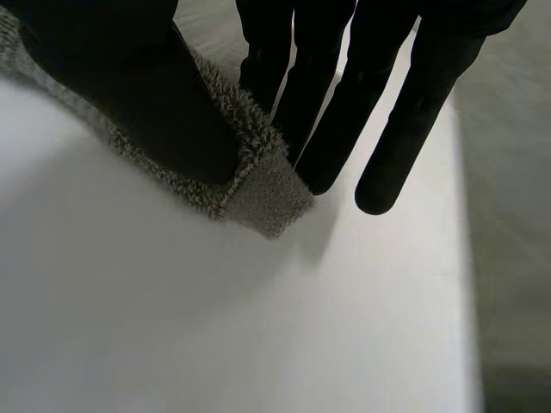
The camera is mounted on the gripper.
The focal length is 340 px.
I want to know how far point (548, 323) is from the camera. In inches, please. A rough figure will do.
32
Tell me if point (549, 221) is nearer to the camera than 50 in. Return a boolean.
True
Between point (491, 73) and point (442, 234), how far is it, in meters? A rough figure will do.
0.47
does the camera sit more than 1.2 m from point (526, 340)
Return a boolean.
False
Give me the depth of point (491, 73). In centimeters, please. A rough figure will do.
55
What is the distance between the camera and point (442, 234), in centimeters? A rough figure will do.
22
